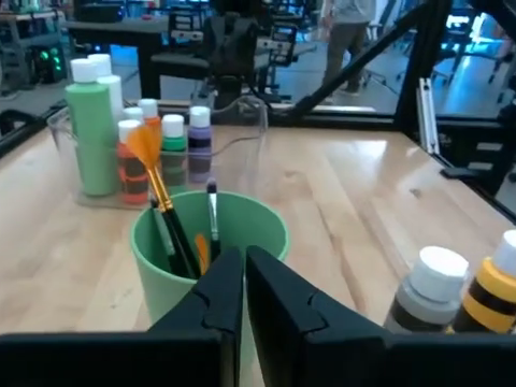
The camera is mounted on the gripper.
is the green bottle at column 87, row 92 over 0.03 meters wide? Yes
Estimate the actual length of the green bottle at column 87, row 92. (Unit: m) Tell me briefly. Roughly 0.162 meters at its longest.
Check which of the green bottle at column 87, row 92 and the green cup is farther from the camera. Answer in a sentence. I'd go with the green bottle.
